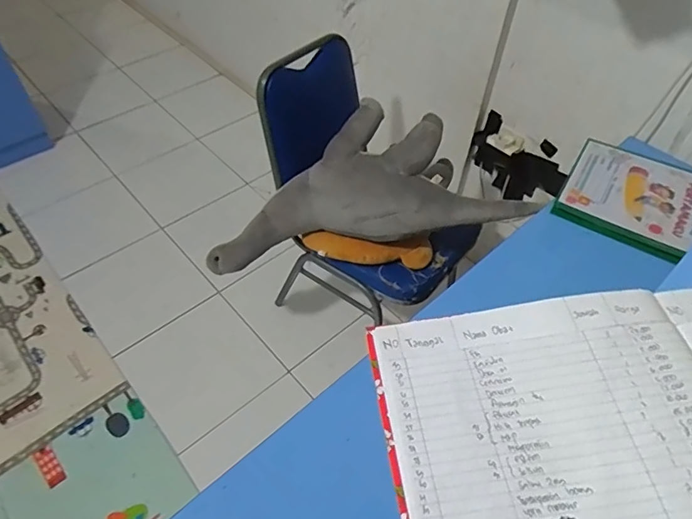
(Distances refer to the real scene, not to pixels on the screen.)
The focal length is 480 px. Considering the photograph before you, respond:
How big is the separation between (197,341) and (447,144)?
110.6cm

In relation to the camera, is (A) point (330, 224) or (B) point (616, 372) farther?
(A) point (330, 224)

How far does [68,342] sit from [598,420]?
69.52 inches

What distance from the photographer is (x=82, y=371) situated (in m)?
1.590

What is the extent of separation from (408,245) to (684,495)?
88.0cm

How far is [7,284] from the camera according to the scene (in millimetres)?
1914

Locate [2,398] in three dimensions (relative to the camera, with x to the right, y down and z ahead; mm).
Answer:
(-1130, 456, 1587)

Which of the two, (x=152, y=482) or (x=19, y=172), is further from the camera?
(x=19, y=172)

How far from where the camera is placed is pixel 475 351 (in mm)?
324

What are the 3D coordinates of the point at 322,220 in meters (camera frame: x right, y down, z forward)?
(-0.056, -0.093, 1.147)

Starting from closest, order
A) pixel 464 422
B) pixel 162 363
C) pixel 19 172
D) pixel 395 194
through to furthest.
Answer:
pixel 464 422 < pixel 395 194 < pixel 162 363 < pixel 19 172

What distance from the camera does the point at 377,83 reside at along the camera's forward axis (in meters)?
1.657

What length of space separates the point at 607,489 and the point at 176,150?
96.27 inches

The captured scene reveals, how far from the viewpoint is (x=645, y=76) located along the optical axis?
1058mm

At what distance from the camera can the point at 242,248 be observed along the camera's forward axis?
120.0cm

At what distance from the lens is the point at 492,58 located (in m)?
1.293

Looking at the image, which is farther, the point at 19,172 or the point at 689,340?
the point at 19,172

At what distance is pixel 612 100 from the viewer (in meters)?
1.145

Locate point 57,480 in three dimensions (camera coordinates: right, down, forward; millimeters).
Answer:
(-826, 633, 1385)

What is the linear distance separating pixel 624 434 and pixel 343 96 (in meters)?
1.170

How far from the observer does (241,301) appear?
1.747 meters

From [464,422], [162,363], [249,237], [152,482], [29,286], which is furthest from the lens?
[29,286]

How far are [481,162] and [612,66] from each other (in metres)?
0.442
